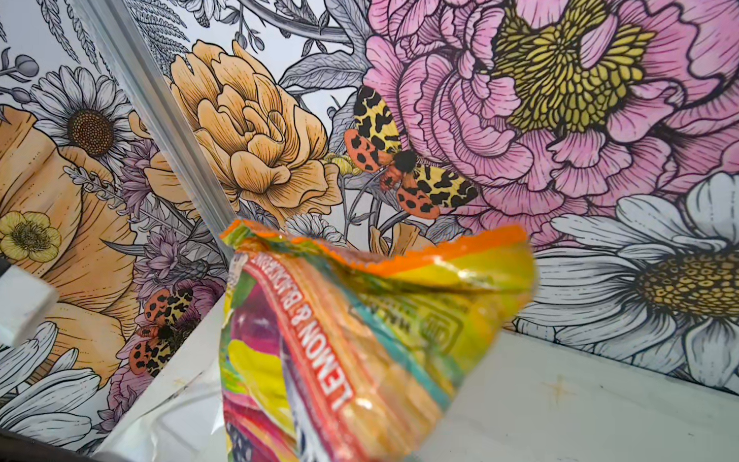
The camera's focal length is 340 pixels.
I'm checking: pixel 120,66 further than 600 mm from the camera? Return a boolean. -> false
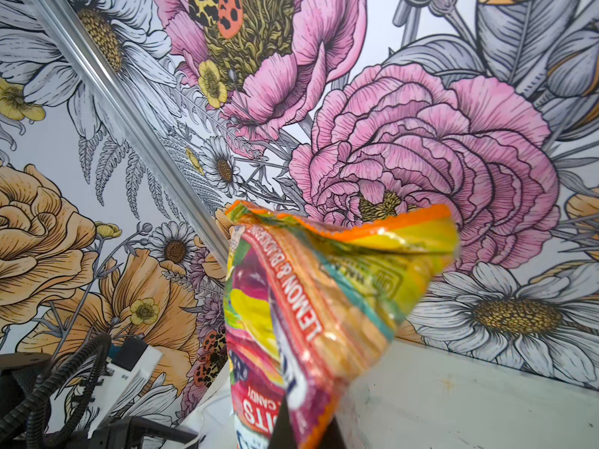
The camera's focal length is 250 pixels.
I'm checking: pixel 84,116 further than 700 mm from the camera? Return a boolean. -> false
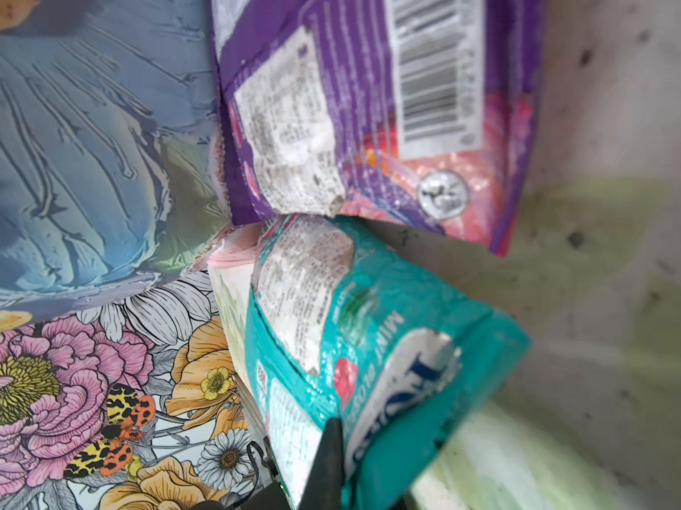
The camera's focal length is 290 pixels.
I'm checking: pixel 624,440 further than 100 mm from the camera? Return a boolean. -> false
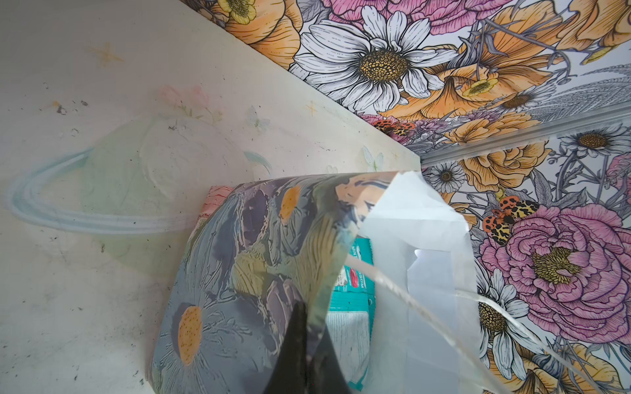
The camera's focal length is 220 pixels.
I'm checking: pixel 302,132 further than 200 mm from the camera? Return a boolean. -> true
